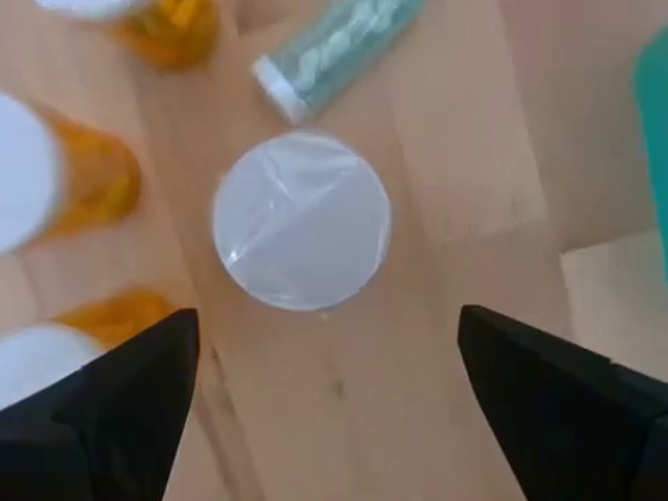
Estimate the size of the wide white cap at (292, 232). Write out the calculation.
Real size ≈ 4.5 cm
Edge pixels: (240, 285), (364, 161)
Apparent size = √((364 − 240)² + (285 − 161)²) = 175 px
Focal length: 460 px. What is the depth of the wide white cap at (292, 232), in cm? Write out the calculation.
Depth = focal length × real size / apparent size = 460 × 4.5 / 175 = 11.8 cm
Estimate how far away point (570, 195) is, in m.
0.174
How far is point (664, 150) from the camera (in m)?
0.160
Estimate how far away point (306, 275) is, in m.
0.118
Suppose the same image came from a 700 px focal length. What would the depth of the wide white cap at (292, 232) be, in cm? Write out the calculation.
Depth = focal length × real size / apparent size = 700 × 4.5 / 175 = 18.0 cm
